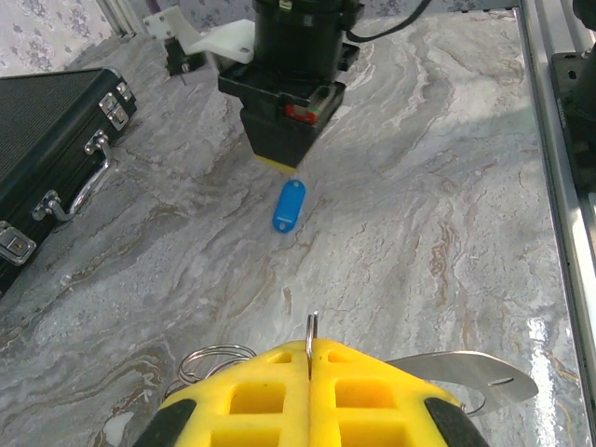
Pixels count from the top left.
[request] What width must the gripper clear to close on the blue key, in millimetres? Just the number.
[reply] 22
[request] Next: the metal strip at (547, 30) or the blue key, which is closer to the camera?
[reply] blue key
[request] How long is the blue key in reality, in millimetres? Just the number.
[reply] 49
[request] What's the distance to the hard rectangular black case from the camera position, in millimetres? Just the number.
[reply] 392
